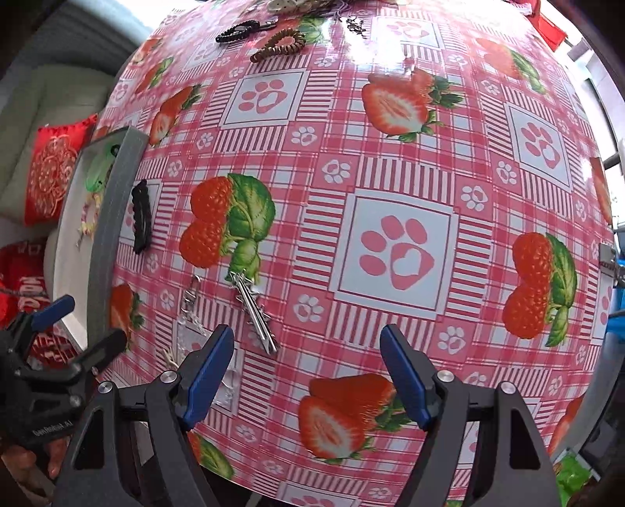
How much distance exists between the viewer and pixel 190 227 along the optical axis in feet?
0.609

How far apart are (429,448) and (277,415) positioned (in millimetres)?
142

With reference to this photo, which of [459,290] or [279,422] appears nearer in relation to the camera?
[459,290]

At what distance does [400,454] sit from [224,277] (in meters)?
0.194

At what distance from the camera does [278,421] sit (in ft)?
0.513

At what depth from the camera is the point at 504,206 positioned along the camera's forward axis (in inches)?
4.76

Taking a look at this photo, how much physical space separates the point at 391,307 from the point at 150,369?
0.785 ft

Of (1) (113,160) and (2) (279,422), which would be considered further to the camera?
(1) (113,160)

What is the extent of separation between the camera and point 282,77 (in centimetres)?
17.2

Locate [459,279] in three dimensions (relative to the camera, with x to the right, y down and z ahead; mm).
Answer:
(96, 9, 130)

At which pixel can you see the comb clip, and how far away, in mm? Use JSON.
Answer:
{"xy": [254, 312], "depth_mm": 157}

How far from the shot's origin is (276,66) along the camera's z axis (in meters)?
0.175

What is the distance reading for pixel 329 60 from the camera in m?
0.161

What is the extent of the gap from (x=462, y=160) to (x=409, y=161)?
0.041 metres

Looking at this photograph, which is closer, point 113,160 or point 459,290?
point 459,290

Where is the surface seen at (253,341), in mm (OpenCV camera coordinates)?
(-38, 54, 165)

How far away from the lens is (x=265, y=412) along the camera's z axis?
16.0 centimetres

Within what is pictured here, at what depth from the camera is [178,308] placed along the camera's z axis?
186 mm

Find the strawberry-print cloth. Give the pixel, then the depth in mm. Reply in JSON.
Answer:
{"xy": [391, 234], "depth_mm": 142}
